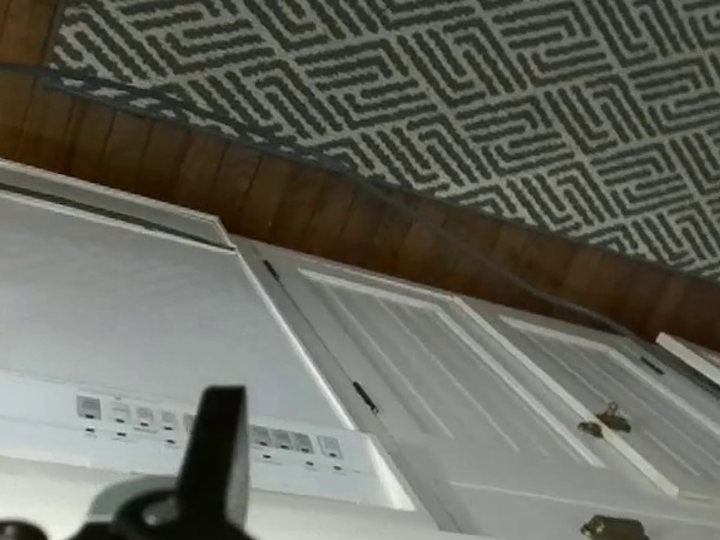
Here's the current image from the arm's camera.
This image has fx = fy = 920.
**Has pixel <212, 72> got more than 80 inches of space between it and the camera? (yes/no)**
No

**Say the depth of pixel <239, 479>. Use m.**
Roughly 0.138 meters from the viewpoint.

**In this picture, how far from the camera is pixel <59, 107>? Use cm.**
Estimated at 124.7 centimeters.

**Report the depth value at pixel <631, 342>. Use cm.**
Roughly 164.7 centimeters.

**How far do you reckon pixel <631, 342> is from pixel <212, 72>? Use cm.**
87.3 centimeters

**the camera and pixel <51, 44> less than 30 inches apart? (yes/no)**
No

